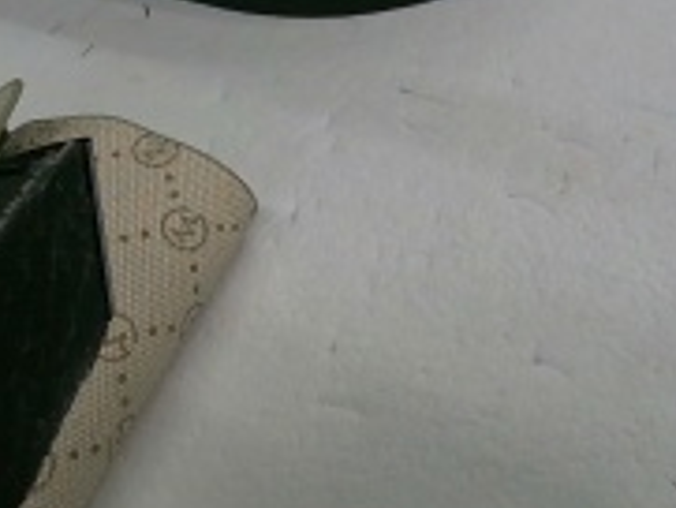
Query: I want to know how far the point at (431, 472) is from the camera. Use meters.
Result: roughly 0.138 metres
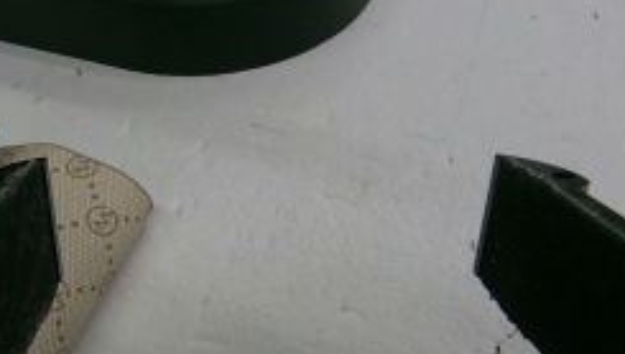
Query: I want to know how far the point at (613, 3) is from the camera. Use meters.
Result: roughly 0.243 metres
